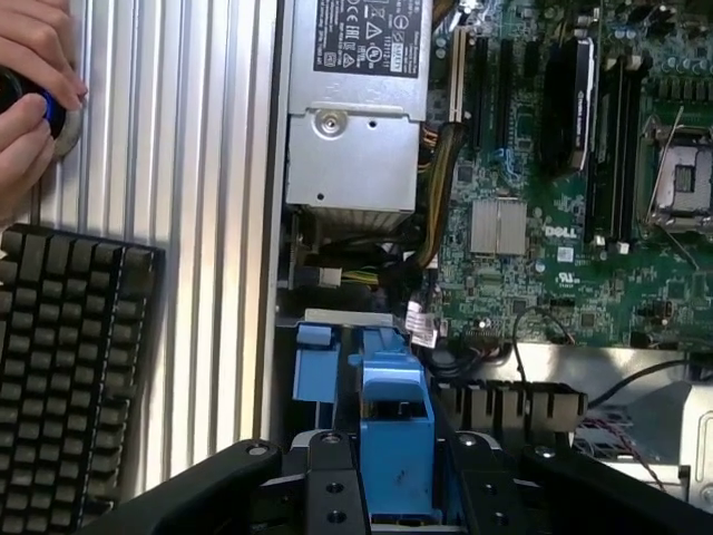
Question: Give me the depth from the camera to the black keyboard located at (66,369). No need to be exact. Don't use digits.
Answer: thirty-five centimetres

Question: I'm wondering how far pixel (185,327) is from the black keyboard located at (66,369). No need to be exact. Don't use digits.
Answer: nine centimetres

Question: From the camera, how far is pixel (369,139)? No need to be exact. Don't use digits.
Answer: twenty-one centimetres

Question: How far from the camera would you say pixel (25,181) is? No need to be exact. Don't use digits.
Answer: thirty-three centimetres

